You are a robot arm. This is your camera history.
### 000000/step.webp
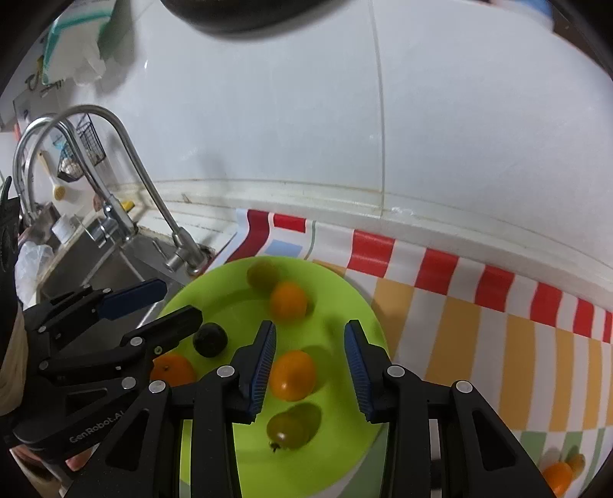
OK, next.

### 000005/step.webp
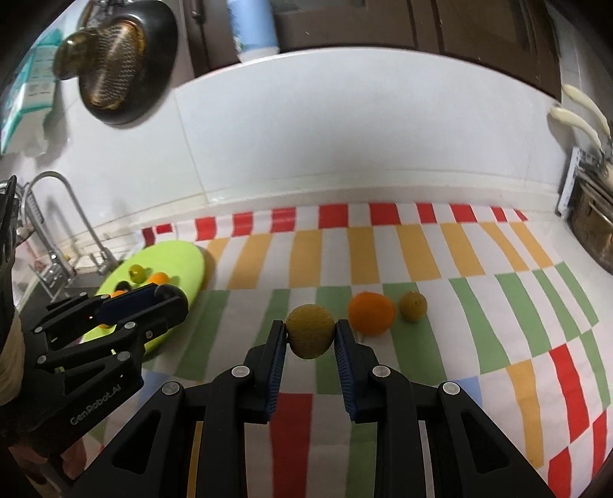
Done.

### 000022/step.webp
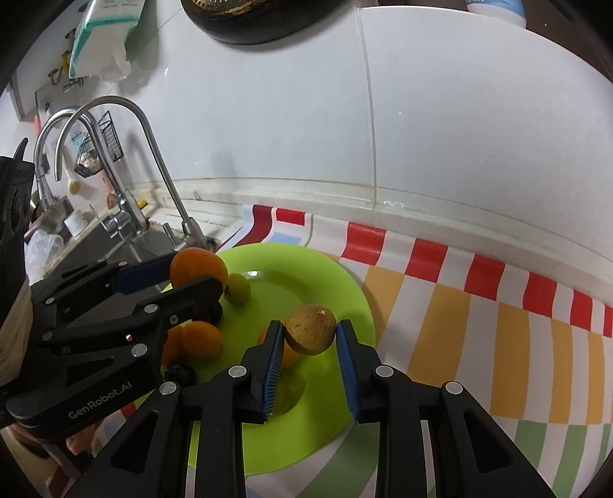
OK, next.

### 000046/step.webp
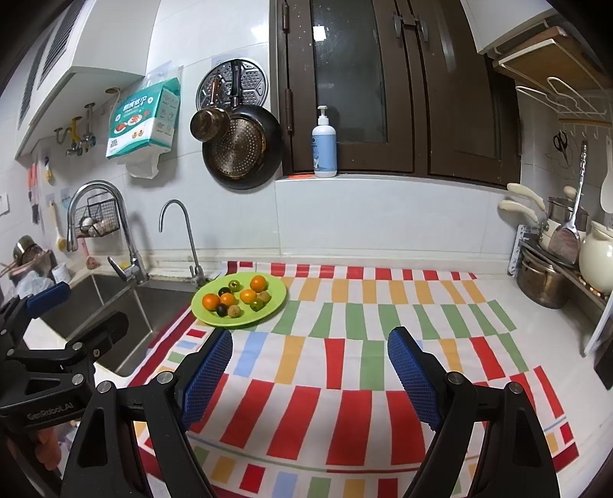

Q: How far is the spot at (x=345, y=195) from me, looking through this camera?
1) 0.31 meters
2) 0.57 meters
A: 2) 0.57 meters
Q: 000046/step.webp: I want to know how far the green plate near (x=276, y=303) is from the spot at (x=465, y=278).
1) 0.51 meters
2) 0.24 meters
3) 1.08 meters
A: 1) 0.51 meters
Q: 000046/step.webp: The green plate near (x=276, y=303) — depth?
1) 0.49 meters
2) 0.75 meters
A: 1) 0.49 meters
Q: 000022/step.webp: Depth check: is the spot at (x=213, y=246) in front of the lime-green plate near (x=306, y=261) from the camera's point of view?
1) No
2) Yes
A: 1) No
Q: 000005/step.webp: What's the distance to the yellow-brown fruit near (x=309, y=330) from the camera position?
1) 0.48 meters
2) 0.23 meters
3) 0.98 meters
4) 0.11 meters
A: 4) 0.11 meters
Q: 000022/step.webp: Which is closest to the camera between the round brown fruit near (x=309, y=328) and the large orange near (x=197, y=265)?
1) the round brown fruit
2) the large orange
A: 1) the round brown fruit
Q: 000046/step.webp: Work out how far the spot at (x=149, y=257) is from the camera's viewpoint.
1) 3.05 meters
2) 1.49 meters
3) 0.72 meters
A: 3) 0.72 meters
